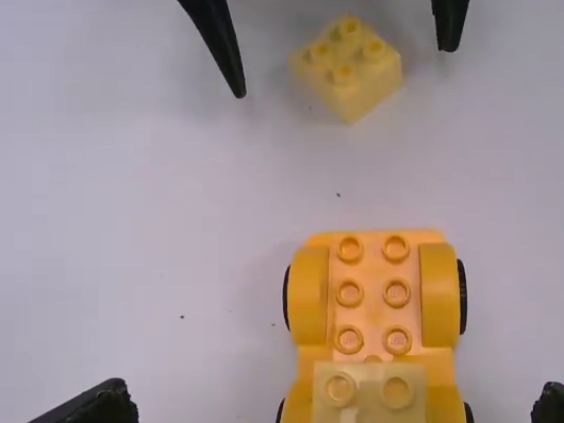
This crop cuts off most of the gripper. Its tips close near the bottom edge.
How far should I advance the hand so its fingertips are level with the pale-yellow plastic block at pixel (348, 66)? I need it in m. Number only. 0.124
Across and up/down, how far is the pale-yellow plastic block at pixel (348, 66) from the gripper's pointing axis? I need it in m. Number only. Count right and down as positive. 0.007, -0.067
